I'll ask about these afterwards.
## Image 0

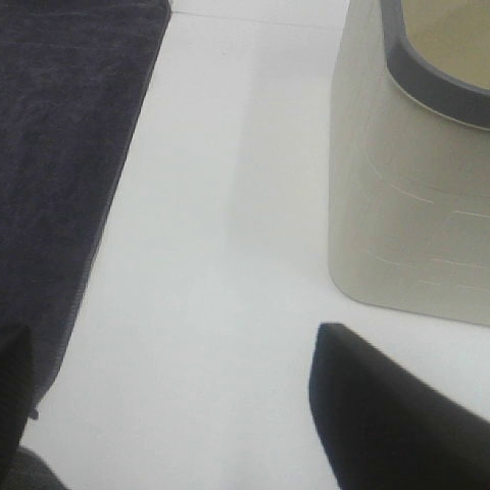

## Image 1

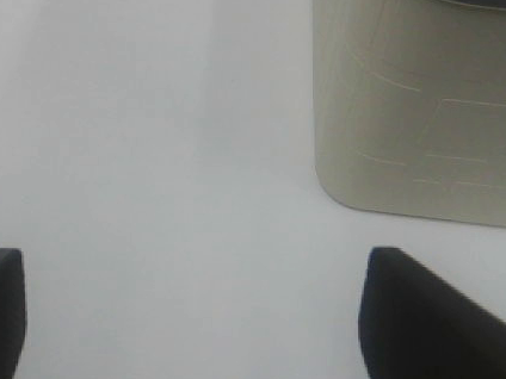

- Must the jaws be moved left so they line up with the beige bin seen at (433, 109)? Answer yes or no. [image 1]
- No.
